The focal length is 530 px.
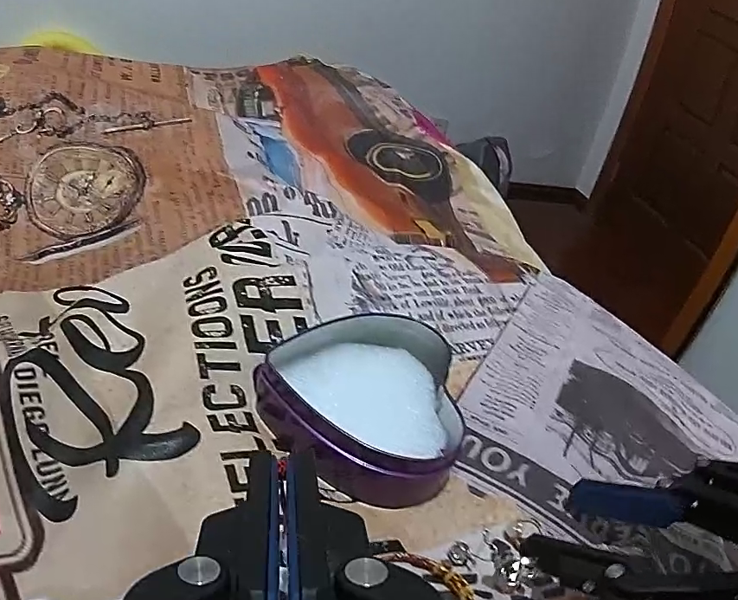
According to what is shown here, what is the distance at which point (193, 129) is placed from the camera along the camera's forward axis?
57.1cm

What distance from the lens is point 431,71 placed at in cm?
164.4

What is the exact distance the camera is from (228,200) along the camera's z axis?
1.622ft

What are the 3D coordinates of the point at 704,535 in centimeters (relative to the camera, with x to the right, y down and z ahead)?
(19.1, 12.2, 23.0)

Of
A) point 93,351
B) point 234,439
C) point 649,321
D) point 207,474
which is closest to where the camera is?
point 207,474

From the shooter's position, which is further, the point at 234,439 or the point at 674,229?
the point at 674,229

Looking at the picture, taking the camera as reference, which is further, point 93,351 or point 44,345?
point 93,351

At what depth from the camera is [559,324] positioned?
15.10 inches

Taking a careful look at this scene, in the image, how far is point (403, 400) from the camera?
260 mm

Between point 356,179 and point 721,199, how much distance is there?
64.41 inches

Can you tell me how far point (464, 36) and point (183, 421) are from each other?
1.705m

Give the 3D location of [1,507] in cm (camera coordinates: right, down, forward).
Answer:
(-16.1, 9.3, 18.2)

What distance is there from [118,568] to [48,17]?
1.391 metres

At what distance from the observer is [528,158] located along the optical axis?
208.0cm

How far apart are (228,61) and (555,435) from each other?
4.564 ft

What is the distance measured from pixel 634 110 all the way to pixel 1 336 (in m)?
2.265

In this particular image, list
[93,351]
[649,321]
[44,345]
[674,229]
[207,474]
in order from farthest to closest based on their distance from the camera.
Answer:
[674,229] > [649,321] > [93,351] > [44,345] > [207,474]

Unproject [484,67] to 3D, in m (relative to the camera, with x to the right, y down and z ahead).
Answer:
(0.424, -0.809, 1.713)

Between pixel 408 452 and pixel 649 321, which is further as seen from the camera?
pixel 649 321

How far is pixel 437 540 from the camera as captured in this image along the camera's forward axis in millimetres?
221

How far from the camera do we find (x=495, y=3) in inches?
61.39

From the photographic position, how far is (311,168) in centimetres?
64.6

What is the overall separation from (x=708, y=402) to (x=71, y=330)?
448 millimetres
